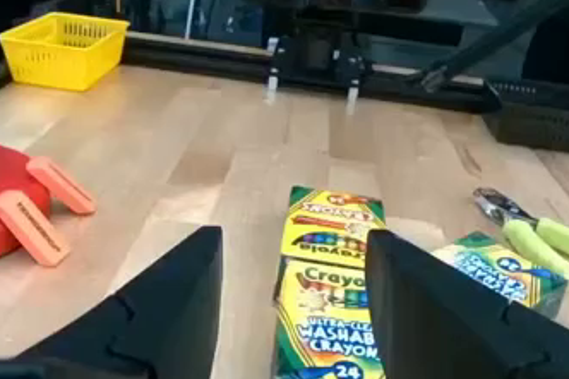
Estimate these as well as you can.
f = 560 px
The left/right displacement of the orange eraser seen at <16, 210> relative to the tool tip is 16cm to the left.
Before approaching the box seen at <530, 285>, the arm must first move 18cm to the right and 15cm down.
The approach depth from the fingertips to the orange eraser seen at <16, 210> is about 23cm.
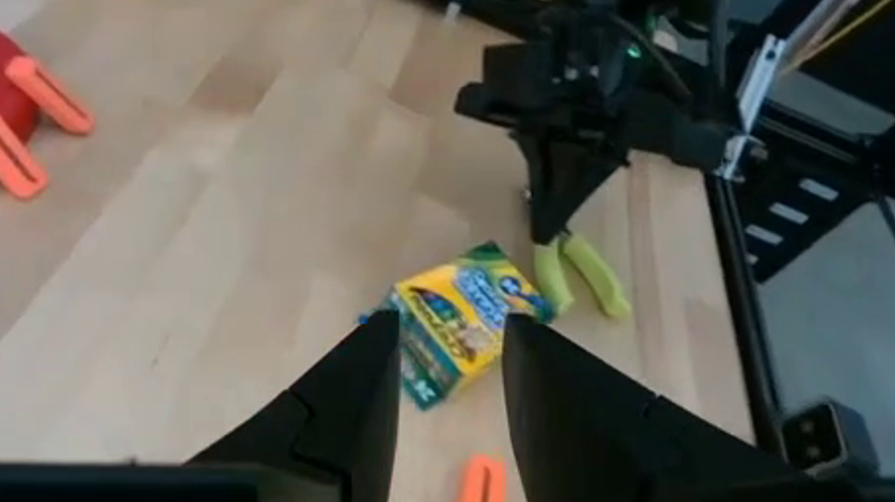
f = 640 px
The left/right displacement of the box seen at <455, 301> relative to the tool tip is 3cm to the right.
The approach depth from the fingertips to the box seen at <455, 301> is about 27cm.
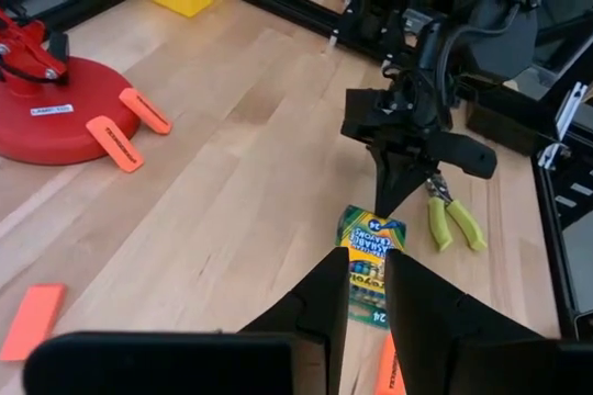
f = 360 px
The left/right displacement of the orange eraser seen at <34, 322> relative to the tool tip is 23cm to the left.
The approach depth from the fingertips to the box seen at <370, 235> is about 25cm.
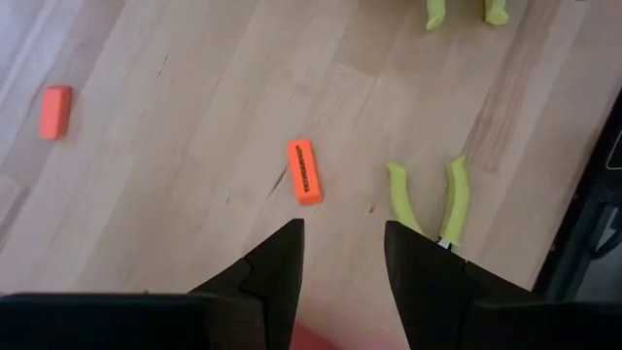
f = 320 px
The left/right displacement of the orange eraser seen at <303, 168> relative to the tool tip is 2cm to the left.
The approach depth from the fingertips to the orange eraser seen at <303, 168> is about 17cm.
